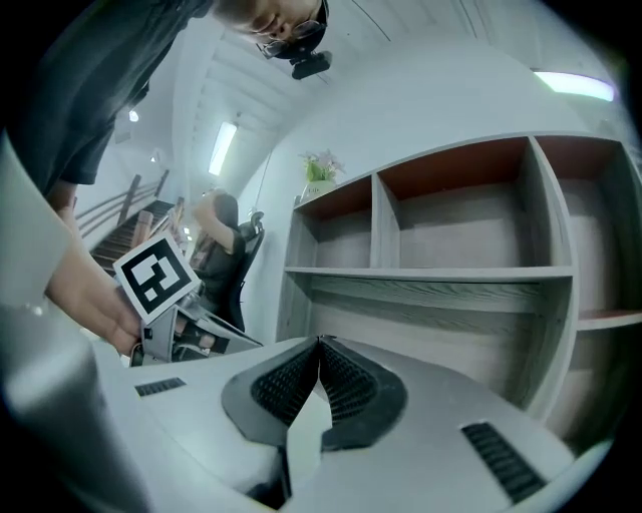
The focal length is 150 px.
(1) Tell me if point (297,170) is nearer to the camera than 400 mm. Write 1 for yes and 0 for no.
Solution: 0
(2) How far off is point (334,178) from whoever took this picture, in mm?
Solution: 484 mm.
(3) Find the distance between point (208,148) and point (308,285). Give it in mm.
Solution: 3552 mm.
(4) Could you estimate how far point (226,248) is from the camera, in mm?
Solution: 707 mm.
(5) Camera distance of point (308,285), in mm?
Solution: 546 mm.
(6) From the camera, how far is point (208,148), in mm?
Solution: 2209 mm.
(7) I'd like the distance from the camera to point (320,273). Give it in mm.
Solution: 352 mm.
